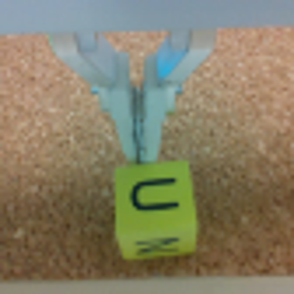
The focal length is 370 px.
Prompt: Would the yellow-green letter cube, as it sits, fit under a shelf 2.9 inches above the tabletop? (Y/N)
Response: Y

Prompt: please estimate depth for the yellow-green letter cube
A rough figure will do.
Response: 6 inches

